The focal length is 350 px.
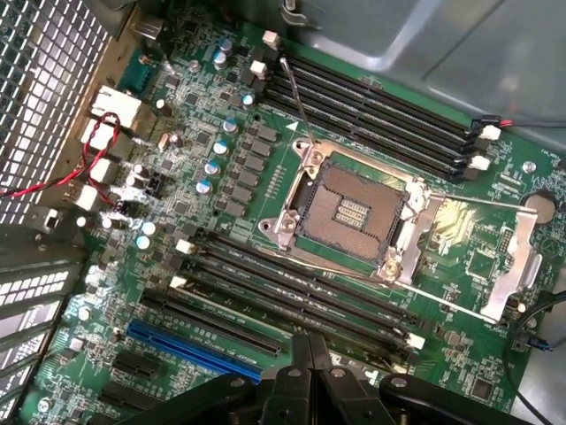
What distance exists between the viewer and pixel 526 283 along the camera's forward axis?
163mm

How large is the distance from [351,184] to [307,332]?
0.097 metres

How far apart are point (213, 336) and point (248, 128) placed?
5.22 inches

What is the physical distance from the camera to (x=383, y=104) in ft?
0.740

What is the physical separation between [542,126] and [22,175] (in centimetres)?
29.0

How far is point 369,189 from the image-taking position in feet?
0.733

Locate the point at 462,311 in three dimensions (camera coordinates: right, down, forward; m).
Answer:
(0.117, 0.061, 0.225)

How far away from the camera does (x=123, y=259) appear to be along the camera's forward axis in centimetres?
21.8

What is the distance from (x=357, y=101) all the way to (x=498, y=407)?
21.7 cm

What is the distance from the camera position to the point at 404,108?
0.731 ft

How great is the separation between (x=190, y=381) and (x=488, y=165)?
23.7cm

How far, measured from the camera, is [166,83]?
223 mm

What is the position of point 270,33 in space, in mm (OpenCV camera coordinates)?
(-7, -111, 209)

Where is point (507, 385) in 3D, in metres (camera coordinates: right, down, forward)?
(0.145, 0.109, 0.222)

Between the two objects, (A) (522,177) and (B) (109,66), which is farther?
(A) (522,177)

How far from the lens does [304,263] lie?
0.725 feet

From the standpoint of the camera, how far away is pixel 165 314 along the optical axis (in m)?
0.217

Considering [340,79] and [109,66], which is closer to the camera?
[109,66]

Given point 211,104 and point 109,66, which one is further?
point 211,104

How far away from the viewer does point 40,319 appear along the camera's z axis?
19.6cm

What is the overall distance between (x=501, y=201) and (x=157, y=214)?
224 millimetres
